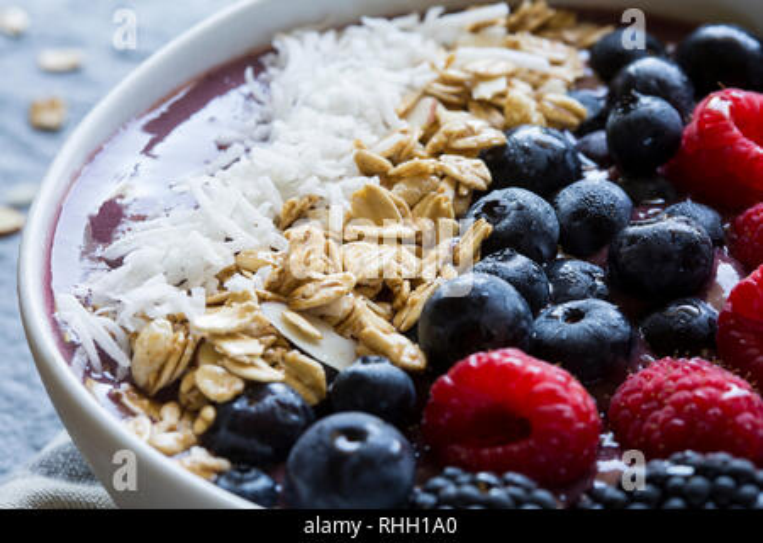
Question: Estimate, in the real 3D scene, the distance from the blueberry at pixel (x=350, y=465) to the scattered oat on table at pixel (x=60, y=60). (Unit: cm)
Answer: 18.4 cm.

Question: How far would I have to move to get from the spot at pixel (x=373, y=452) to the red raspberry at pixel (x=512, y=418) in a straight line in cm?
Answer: 2.0 cm.

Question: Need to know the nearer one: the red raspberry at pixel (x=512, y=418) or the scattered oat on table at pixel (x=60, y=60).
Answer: The red raspberry.

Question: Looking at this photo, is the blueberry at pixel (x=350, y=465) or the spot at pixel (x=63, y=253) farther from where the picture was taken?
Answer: The spot at pixel (x=63, y=253).

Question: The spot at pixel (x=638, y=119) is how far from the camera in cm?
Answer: 22.9 cm.

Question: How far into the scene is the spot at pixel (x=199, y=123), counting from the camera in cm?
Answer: 24.9 cm.

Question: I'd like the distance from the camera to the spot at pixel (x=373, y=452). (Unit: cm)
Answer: 18.1 cm.

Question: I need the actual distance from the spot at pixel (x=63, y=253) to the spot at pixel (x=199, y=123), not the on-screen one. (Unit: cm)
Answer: 3.7 cm.

